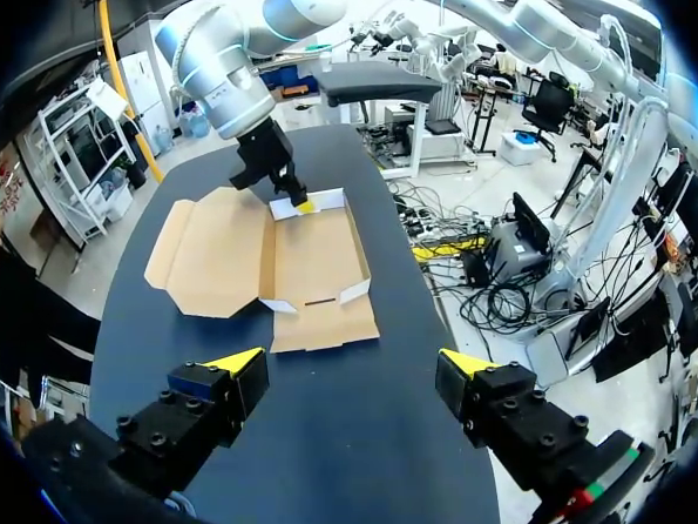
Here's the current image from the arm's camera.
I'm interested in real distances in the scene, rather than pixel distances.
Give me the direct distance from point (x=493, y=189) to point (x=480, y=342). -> 1.353m
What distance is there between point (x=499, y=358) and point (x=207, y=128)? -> 4.263m
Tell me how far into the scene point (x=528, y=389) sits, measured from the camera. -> 0.063m
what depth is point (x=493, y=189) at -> 1.693m
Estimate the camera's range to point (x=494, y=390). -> 0.064m
